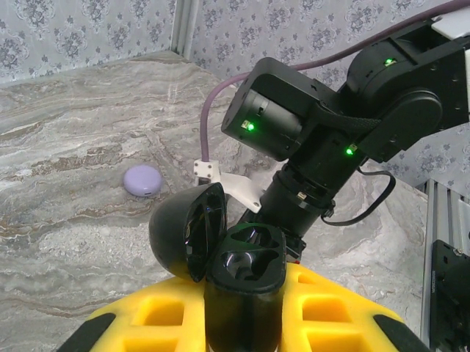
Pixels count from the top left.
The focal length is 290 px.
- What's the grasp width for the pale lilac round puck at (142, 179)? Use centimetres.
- 4.9 centimetres
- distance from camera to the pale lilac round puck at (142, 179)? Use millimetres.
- 382 millimetres
